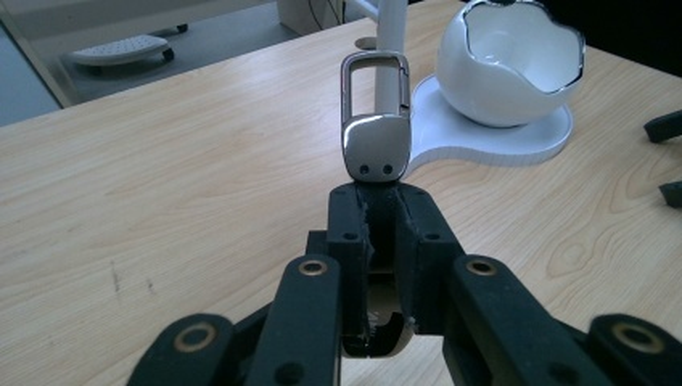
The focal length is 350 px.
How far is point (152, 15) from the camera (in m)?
1.228
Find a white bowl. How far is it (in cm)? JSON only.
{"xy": [510, 53], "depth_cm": 37.5}
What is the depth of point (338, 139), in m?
0.368
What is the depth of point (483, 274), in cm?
7.0
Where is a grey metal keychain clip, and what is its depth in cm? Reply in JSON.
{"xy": [375, 132], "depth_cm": 10.6}
